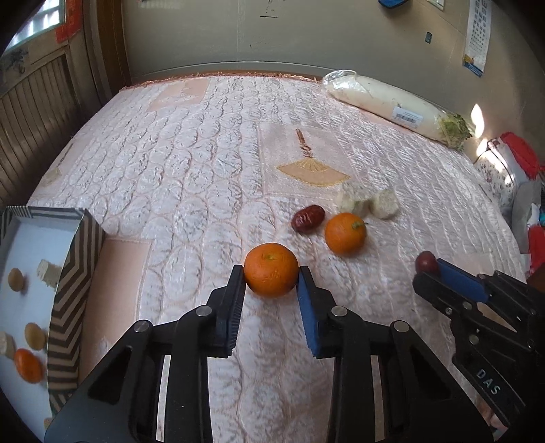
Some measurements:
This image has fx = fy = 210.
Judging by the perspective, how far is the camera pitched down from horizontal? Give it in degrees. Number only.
55

